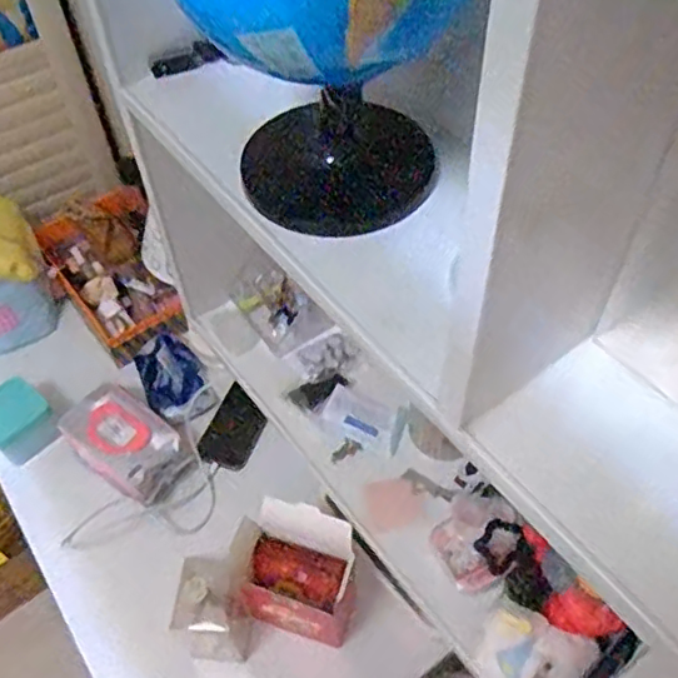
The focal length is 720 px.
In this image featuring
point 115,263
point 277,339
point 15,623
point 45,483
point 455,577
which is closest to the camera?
point 455,577

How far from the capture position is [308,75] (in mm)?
407

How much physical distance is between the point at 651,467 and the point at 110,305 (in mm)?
1172

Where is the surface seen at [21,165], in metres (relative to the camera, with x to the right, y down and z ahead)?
(-0.688, -0.376, 1.561)

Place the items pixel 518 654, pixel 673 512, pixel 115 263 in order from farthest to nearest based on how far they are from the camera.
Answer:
pixel 115 263 > pixel 518 654 > pixel 673 512

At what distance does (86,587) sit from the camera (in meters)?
1.040

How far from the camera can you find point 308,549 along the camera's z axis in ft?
2.987

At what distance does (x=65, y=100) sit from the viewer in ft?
4.916

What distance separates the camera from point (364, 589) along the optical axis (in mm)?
989

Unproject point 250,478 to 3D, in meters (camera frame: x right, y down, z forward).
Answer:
(-0.143, 0.227, 1.169)

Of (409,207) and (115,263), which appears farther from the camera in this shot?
(115,263)

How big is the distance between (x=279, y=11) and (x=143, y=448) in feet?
2.783

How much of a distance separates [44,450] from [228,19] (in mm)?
975

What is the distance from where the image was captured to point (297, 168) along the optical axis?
557mm

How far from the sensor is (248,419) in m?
1.232

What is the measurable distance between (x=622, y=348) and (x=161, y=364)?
0.970 m

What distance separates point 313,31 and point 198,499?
901mm

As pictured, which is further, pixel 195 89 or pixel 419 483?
pixel 419 483

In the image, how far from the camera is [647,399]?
42.7 cm

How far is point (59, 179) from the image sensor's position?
5.265ft

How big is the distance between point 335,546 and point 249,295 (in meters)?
0.337

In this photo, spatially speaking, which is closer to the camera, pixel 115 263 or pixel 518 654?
pixel 518 654

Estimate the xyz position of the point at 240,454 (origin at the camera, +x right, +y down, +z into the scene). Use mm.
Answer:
(-164, 193, 1202)
